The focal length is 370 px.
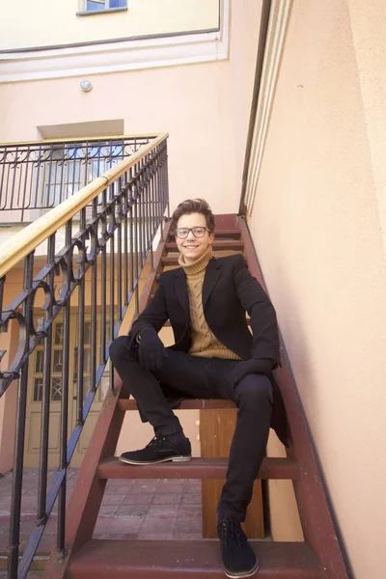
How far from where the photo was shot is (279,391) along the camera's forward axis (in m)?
1.46

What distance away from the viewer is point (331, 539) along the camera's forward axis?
108 cm

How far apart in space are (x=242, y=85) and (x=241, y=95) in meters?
0.17

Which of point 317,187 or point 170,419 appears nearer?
point 317,187

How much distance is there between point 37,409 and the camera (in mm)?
5031

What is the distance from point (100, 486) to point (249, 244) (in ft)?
7.05

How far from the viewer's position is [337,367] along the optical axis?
1.09m

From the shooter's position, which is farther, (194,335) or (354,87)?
(194,335)

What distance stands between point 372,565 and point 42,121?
6.34m

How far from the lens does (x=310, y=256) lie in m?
1.33

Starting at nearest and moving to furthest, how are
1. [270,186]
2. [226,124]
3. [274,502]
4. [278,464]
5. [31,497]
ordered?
[278,464] < [270,186] < [274,502] < [31,497] < [226,124]

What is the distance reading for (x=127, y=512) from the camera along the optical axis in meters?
3.41

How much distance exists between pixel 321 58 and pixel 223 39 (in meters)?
5.29

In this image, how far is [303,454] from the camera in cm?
134

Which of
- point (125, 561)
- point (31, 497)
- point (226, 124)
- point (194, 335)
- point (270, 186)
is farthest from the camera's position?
point (226, 124)

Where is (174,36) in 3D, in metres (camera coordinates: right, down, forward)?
(-0.28, -3.83, 5.54)

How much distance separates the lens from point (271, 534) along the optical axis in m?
3.30

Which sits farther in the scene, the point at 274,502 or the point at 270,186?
the point at 274,502

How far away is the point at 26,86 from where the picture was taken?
573cm

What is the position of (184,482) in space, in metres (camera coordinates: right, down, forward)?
(-0.10, 2.25, 4.26)

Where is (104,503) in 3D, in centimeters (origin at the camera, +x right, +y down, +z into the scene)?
(-88, 213, 366)

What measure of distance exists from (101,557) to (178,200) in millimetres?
4547

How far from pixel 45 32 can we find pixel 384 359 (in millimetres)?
7347
